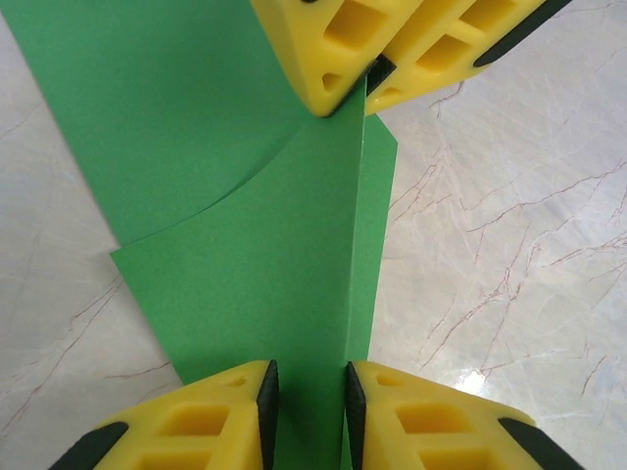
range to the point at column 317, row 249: 106 mm
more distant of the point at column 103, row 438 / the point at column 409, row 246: The point at column 409, row 246
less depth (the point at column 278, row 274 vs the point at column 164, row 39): The point at column 278, row 274
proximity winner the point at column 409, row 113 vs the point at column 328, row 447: The point at column 328, row 447
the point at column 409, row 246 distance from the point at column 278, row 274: 46 mm
